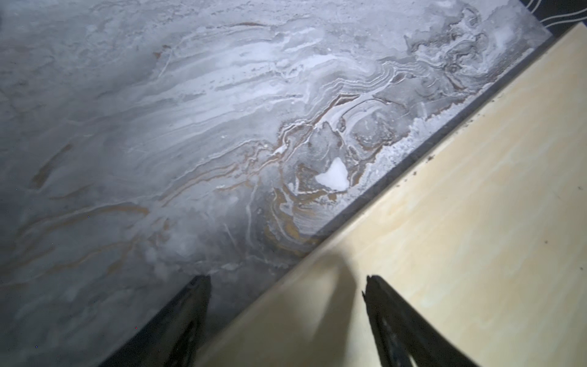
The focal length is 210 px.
The estimated depth of the spot at [111, 235] from the camera is 10 centimetres.
The estimated depth of the spot at [504, 291] from the camera is 12 centimetres.
The estimated depth of the spot at [178, 91] from the camera is 12 centimetres.
